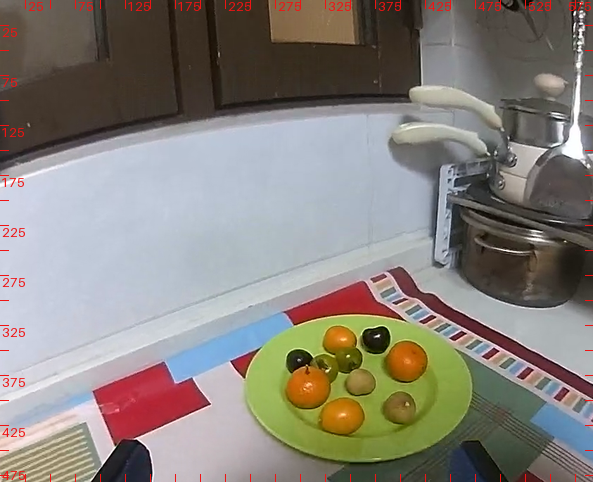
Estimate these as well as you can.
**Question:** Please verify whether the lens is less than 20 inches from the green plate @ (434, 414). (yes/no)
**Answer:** Yes

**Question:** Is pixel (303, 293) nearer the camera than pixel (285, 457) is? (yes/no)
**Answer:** No

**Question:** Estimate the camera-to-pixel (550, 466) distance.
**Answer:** Approximately 11 inches

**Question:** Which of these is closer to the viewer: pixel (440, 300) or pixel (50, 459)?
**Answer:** Pixel (50, 459)

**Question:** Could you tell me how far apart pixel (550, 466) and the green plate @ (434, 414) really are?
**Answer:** Approximately 5 inches

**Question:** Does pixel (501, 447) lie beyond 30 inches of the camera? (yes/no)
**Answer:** No

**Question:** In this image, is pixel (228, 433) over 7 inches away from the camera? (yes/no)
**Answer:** Yes

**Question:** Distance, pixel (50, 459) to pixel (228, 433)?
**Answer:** Approximately 7 inches

